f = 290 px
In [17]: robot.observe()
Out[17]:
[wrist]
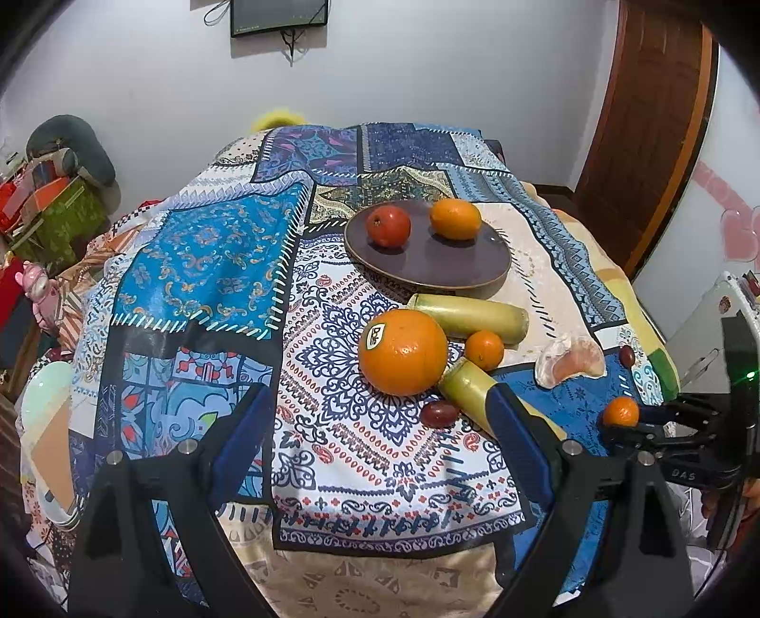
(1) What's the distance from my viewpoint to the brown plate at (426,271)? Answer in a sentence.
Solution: Looking through the camera, the brown plate at (426,271) is about 30.1 cm away.
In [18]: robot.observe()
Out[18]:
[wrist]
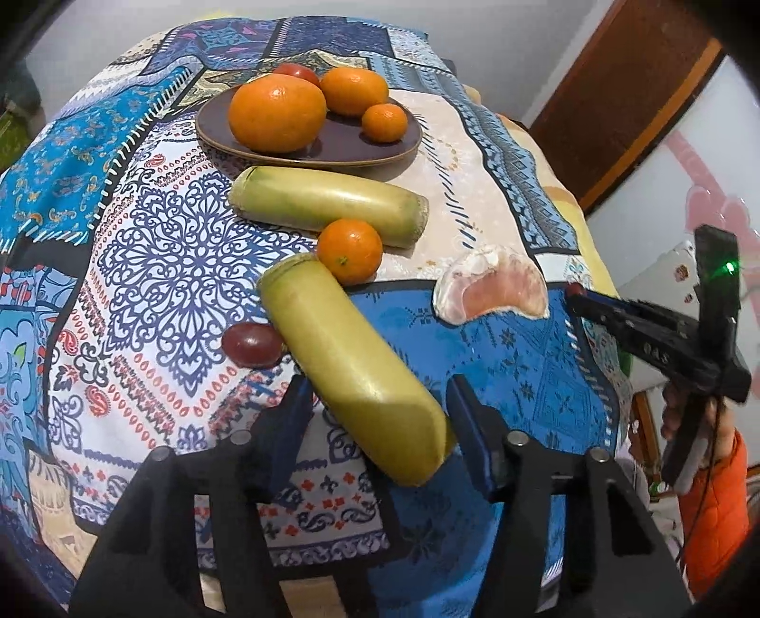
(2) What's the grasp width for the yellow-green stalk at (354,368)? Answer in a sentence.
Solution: A gripper closing on the yellow-green stalk at (354,368) needs an opening of about 3.4 cm.
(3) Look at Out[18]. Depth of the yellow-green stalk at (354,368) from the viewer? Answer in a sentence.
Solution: The camera is separated from the yellow-green stalk at (354,368) by 10.8 cm.
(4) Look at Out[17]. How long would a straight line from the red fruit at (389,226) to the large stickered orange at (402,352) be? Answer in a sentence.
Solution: As the crow flies, the red fruit at (389,226) to the large stickered orange at (402,352) is 15.9 cm.
